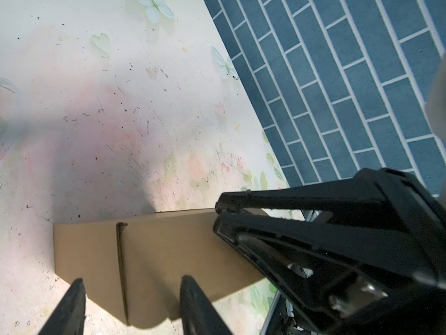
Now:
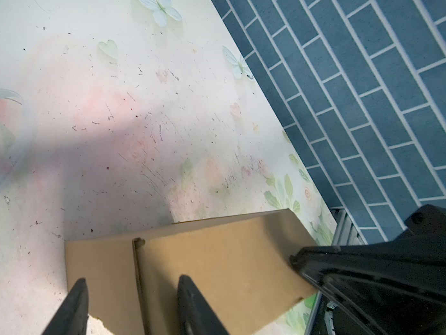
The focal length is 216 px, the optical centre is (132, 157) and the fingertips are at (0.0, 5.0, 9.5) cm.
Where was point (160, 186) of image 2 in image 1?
[144, 178]
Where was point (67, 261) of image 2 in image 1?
[55, 243]
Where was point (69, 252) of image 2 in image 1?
[57, 234]
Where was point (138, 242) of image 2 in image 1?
[121, 226]
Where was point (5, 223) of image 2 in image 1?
out of view
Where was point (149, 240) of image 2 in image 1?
[129, 221]
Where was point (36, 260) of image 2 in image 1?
[26, 241]
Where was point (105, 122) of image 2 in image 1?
[96, 114]
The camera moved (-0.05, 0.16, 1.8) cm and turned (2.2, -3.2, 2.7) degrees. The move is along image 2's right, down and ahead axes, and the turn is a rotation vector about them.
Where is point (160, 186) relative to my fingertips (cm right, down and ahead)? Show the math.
Match in image 1: (144, 178)
Lens distortion: small
Corrected for the turn = (144, 178) rotated by (-2.2, 3.2, -2.7) degrees = (157, 186)
Parallax in x = 157 - 160 = -3 px, too small to triangulate
Depth by eye ~ 30.7 cm
Right of the camera ~ 3.9 cm
Down from the camera ~ 3.9 cm
From the fingertips = (right, down, depth) - fingertips = (3.9, 3.9, 30.7) - (0.0, 5.0, 9.5) = (3.9, -1.1, 21.2) cm
Between the fingers? no
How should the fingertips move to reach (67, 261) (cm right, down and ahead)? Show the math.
Match in image 1: (55, 243)
Lens distortion: small
Corrected for the turn = (55, 243) rotated by (-2.2, 3.2, -2.7) degrees = (71, 254)
Parallax in y = 254 - 261 = -7 px, too small to triangulate
Depth by eye ~ 21.6 cm
Right of the camera ~ -6.5 cm
Down from the camera ~ 9.7 cm
From the fingertips = (right, down, depth) - fingertips = (-6.5, 9.7, 21.6) - (0.0, 5.0, 9.5) = (-6.5, 4.7, 12.1) cm
Between the fingers? no
